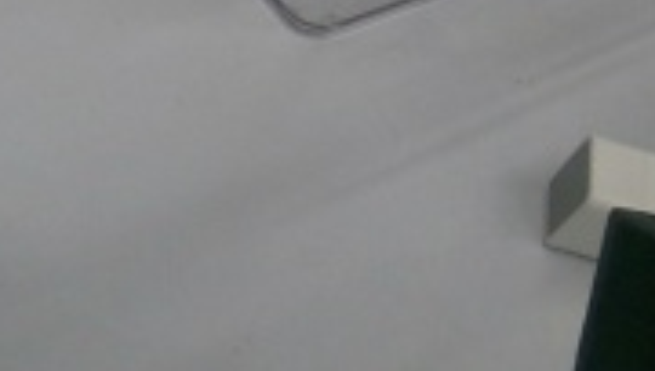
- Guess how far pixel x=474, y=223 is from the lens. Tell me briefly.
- The depth of pixel x=474, y=223 is 19.2 cm.
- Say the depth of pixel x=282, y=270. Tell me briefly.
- The range from the camera to pixel x=282, y=270 is 16.9 cm.
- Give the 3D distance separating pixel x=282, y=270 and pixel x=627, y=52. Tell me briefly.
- The vector from pixel x=282, y=270 to pixel x=627, y=52 has a length of 12.9 cm.
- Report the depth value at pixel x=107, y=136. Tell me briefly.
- Seen from the camera, pixel x=107, y=136 lies at a depth of 17.5 cm.
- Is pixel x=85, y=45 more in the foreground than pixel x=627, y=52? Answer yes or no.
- Yes.
